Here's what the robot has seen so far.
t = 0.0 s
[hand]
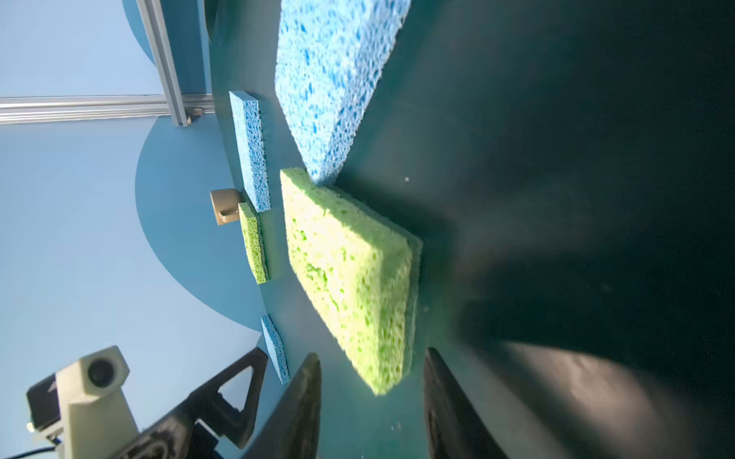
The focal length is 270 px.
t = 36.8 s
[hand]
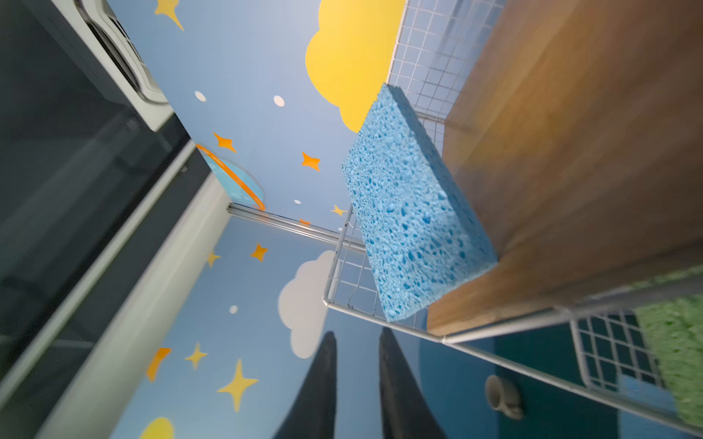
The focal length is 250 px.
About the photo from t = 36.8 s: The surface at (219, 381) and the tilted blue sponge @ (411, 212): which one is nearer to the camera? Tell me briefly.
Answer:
the tilted blue sponge @ (411, 212)
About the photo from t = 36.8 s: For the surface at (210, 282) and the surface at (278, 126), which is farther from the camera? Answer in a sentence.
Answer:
The farther one is the surface at (210, 282).
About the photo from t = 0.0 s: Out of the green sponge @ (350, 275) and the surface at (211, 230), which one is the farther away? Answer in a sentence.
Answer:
The farther one is the surface at (211, 230).
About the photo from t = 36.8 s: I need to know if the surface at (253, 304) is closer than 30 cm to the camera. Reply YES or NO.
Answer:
NO.
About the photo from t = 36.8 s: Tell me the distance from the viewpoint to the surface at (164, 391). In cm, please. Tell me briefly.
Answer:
Estimated at 64.7 cm.
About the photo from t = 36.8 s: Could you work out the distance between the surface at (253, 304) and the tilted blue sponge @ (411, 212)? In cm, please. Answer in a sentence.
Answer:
I get 79.3 cm.
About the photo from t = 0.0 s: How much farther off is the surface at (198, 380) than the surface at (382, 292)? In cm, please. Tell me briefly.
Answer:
by 50.7 cm
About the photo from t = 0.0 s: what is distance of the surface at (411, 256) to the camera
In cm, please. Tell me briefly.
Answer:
Around 10.7 cm.
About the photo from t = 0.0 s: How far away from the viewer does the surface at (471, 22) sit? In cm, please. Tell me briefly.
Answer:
About 6.8 cm.
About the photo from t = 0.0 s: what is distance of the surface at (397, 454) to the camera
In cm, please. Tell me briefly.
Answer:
17.6 cm or so.
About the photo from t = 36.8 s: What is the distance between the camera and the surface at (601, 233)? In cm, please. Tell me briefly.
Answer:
Estimated at 6.2 cm.
